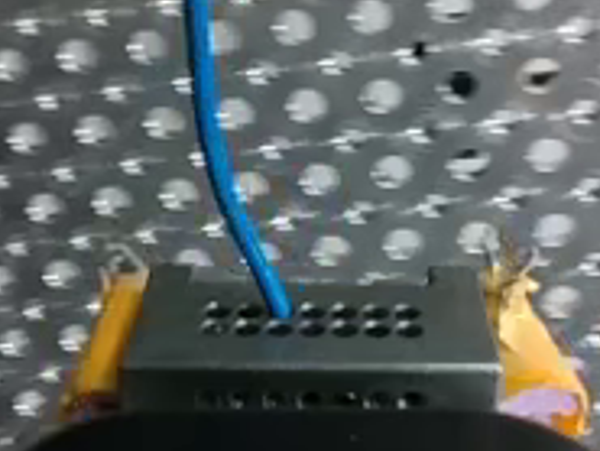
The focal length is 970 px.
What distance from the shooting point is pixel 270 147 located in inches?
10.54

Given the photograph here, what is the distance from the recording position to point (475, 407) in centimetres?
10.6

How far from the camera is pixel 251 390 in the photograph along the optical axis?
0.107m

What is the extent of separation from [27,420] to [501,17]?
18.6 cm

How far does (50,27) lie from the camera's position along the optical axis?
268 mm

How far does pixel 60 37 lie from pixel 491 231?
0.129 m

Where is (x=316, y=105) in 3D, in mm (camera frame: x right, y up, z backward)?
(4, 32, -262)

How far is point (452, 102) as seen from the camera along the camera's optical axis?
0.256 metres

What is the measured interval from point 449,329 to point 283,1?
16.2 centimetres

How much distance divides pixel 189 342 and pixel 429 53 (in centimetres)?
16.1

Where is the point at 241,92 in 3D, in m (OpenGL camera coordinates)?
(-0.016, 0.036, -0.265)

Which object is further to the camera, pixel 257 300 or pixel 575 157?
pixel 575 157

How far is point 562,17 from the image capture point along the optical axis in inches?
9.66

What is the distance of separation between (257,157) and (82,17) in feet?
0.195

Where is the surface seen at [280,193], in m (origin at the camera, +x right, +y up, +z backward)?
(-0.005, 0.009, -0.272)

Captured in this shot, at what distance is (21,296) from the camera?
0.963 ft

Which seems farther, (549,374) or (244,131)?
(244,131)

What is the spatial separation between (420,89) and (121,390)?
6.50 inches

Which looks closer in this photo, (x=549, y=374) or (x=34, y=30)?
(x=549, y=374)

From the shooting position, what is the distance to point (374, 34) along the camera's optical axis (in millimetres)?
254

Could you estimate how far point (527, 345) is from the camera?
119 mm
